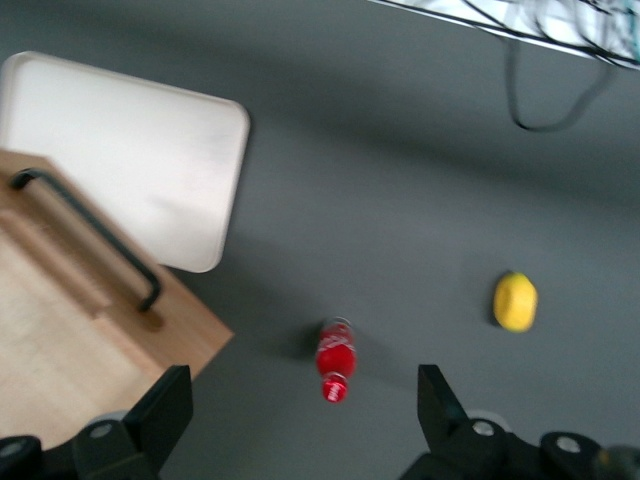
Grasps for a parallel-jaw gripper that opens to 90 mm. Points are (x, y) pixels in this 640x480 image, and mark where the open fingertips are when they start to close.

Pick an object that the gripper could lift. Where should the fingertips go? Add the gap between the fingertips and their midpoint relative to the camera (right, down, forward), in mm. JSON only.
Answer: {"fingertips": [[309, 380], [358, 370]], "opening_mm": 60, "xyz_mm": [11, 162, 461]}

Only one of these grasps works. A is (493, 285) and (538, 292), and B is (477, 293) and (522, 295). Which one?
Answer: A

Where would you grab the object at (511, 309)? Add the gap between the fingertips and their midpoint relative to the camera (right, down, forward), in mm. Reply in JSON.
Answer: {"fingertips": [[494, 323], [532, 279]], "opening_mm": 87, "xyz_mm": [285, 93, 579]}

